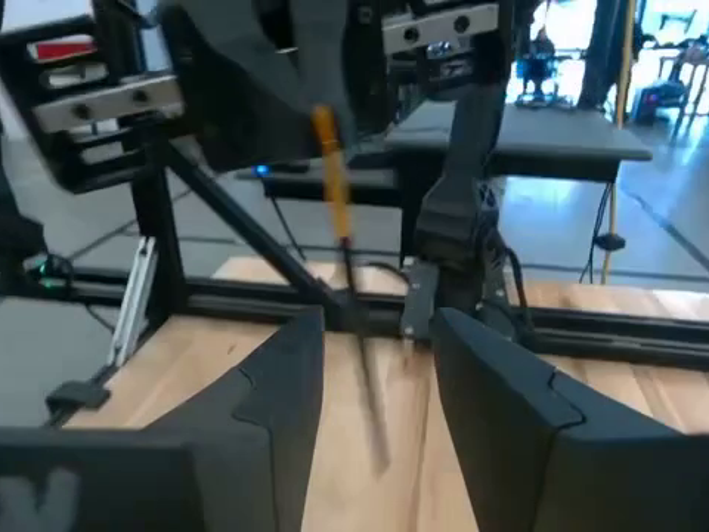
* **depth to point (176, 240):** 58.2 cm
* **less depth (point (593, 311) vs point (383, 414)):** point (383, 414)
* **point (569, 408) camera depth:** 6.4 cm
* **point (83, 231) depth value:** 306.2 cm
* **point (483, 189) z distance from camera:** 49.9 cm
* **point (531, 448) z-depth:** 6.5 cm
